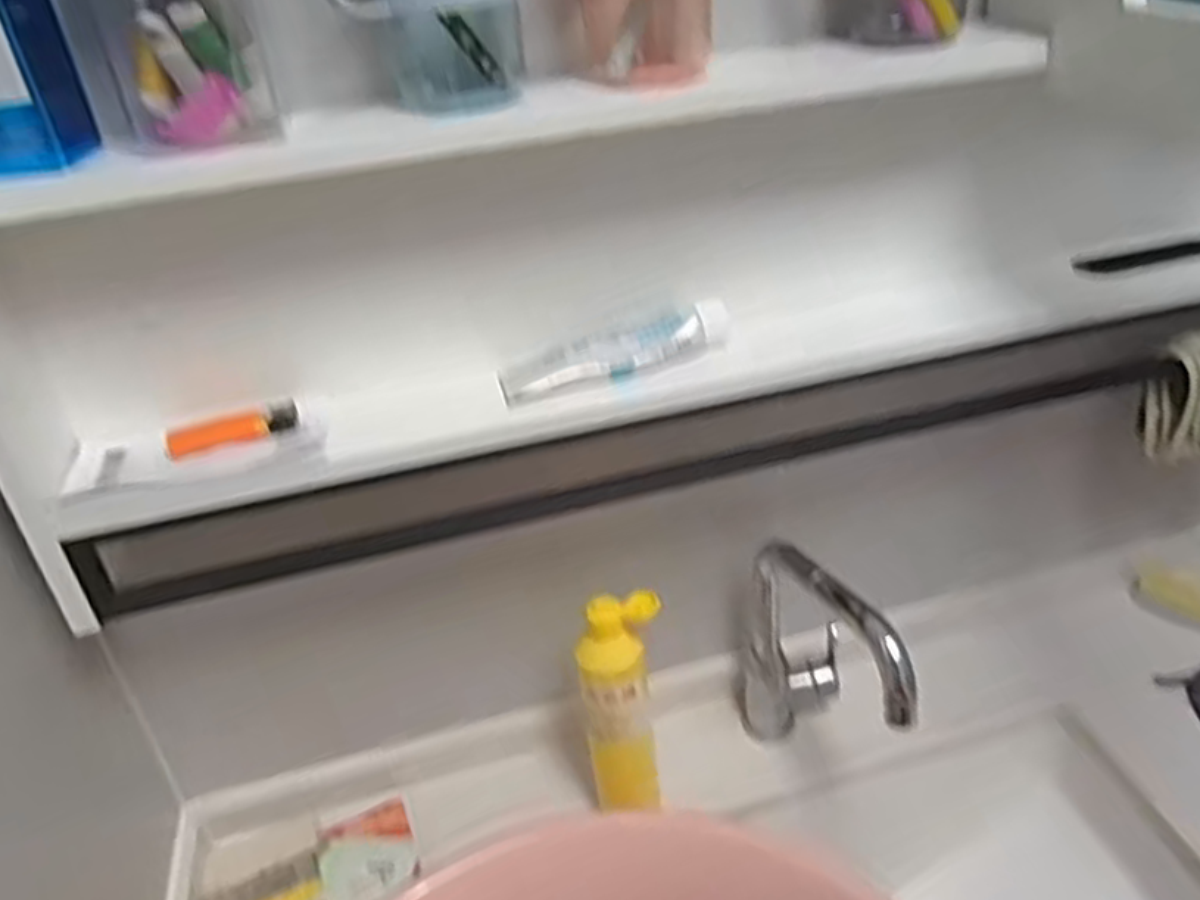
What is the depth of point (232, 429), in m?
0.622
